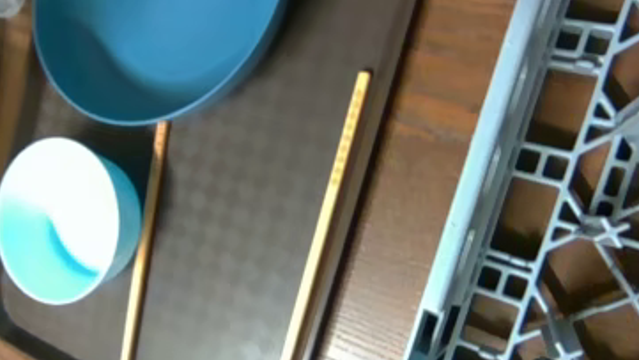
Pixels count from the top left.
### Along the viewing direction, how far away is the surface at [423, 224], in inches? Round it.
14 inches

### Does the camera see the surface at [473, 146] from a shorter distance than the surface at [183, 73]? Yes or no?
Yes

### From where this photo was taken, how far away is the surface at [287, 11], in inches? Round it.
15 inches

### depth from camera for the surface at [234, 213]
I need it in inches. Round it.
16 inches

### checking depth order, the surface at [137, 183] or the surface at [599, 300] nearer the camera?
The surface at [599, 300]

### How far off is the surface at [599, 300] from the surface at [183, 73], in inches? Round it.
11 inches

